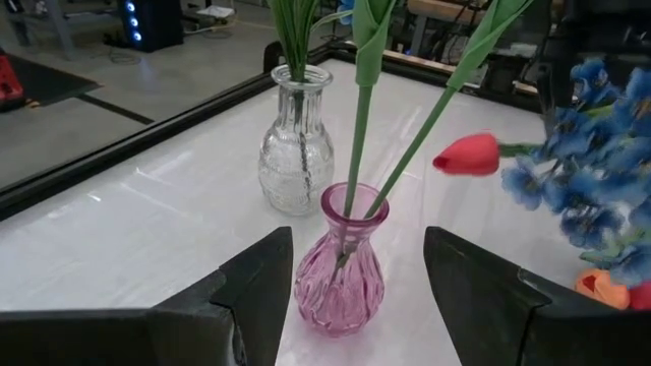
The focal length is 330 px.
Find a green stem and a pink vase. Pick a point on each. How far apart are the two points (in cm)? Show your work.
Green stem: pixel (449, 93), depth ≈ 14.4 cm
Pink vase: pixel (340, 283), depth ≈ 19.8 cm
Difference in the image plane ≈ 10.9 cm
Depth difference = 19.8 - 14.4 = 5.4 cm
Distance = √(difference in the image plane² + depth difference²) = √(10.9² + 5.4²) = 12.2 cm
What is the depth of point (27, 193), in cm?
30.0
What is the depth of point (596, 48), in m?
0.250
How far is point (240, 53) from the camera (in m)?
3.200
